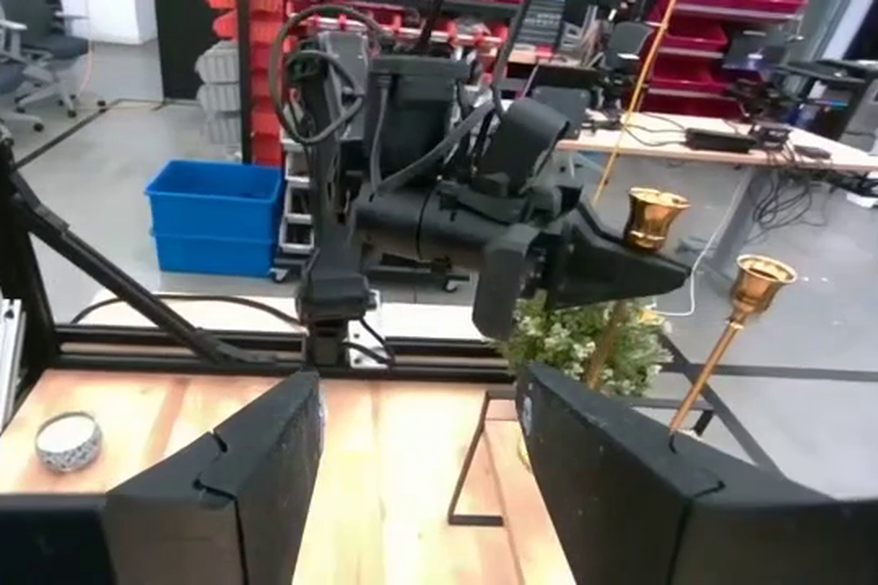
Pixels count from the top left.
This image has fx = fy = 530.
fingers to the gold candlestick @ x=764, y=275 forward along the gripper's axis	21.9 centimetres
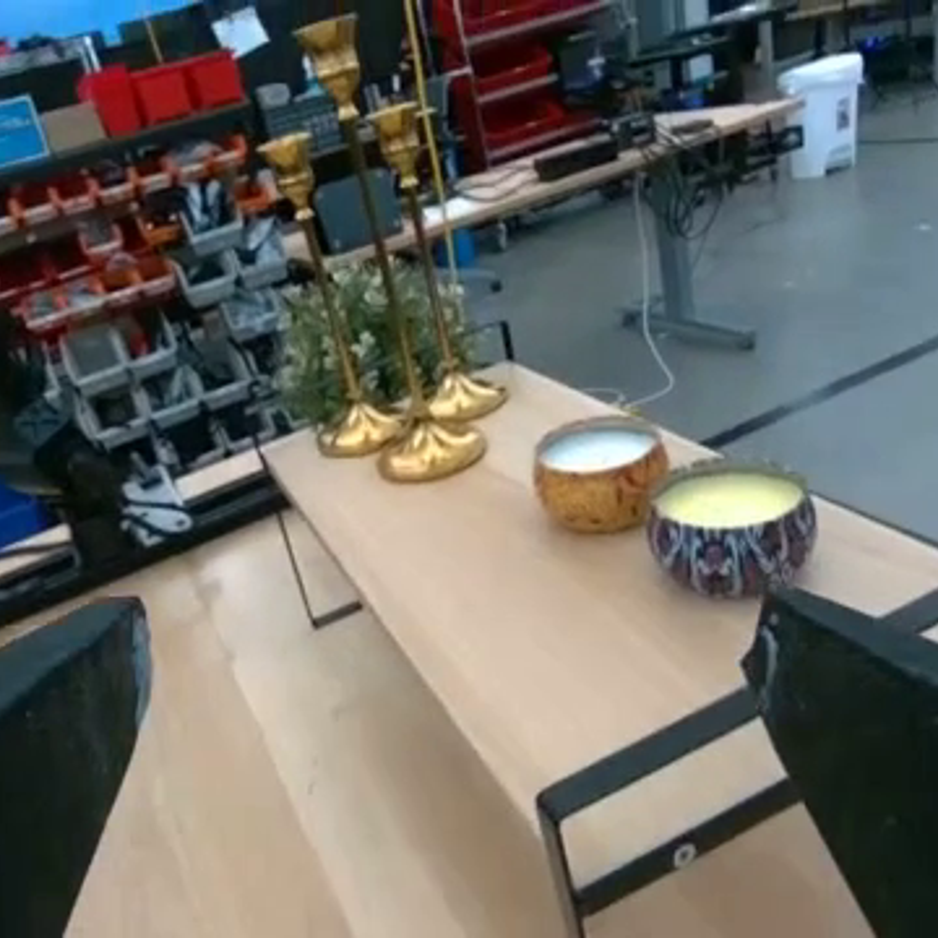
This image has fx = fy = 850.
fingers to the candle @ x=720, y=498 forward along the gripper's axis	21.0 centimetres
